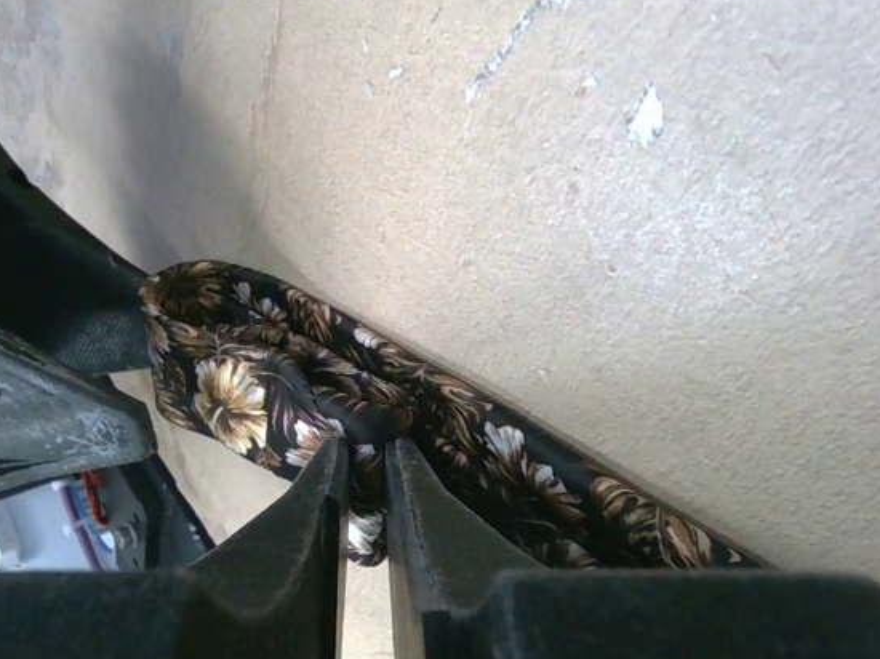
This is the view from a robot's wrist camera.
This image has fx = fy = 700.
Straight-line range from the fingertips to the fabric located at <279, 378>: 1.0 in.
